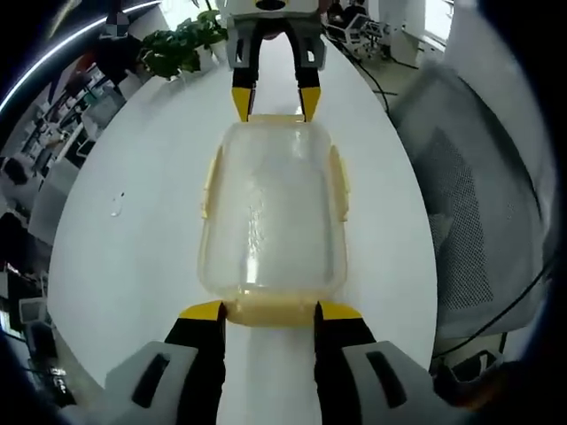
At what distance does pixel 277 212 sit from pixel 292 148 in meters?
0.08

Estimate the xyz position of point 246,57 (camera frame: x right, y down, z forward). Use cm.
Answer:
(-3.3, -16.0, 13.8)

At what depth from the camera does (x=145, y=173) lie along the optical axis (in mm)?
345

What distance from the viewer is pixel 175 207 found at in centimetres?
28.4

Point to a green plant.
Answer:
[182, 45]

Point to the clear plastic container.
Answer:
[269,208]

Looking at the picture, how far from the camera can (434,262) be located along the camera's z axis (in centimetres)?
18.3

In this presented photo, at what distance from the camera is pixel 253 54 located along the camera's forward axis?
0.457 feet

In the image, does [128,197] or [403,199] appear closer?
[403,199]

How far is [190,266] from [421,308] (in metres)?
0.32

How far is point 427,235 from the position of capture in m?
0.20

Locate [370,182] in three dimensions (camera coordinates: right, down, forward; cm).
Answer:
(13.1, -4.6, 24.5)

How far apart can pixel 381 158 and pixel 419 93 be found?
187 mm

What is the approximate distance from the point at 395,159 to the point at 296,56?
0.718 feet

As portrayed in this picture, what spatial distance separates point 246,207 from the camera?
0.18m

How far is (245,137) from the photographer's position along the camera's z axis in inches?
7.76

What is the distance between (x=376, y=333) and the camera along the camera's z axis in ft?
0.55

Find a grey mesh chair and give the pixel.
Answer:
(474, 221)

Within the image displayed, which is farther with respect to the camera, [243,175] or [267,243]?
[243,175]

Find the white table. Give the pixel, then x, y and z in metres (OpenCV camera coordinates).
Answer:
(133, 239), at (-0.279, 0.048, 0.276)

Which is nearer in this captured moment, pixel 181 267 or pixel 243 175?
pixel 243 175
